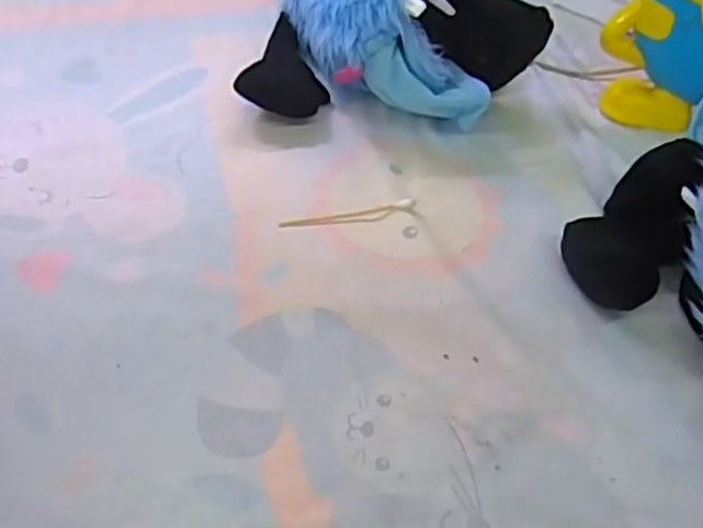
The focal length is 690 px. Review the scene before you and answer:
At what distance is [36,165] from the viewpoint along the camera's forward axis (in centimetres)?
48.0

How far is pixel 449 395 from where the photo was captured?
1.265 feet

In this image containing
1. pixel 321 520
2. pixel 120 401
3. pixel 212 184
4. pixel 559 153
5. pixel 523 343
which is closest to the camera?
pixel 321 520

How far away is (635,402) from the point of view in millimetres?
394

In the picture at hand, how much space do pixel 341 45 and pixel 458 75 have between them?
0.093 metres

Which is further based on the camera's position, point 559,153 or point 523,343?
point 559,153

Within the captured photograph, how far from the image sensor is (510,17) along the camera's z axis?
495 mm

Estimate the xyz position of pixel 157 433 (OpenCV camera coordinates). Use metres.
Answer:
(-0.103, 0.089, 0.355)

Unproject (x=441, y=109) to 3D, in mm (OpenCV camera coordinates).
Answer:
(66, -115, 521)

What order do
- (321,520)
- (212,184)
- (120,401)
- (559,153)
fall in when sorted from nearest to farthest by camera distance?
(321,520) → (120,401) → (212,184) → (559,153)

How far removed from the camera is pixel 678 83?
55.2 centimetres

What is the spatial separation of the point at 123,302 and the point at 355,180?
7.21 inches

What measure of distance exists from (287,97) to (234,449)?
0.914 ft

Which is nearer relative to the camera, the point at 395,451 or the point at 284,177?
the point at 395,451

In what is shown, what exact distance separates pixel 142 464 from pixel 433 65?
0.339 metres

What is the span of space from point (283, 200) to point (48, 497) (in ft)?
0.783

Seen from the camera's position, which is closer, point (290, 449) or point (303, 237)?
point (290, 449)

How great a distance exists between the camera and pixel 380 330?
411mm

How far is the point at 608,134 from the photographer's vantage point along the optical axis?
1.852 ft

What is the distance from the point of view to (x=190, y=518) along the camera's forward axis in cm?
32.7

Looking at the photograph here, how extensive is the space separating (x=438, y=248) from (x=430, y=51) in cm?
15.0

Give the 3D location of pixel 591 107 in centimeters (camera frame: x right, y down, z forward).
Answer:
(19.9, -13.0, 59.1)

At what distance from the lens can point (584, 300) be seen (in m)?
0.439
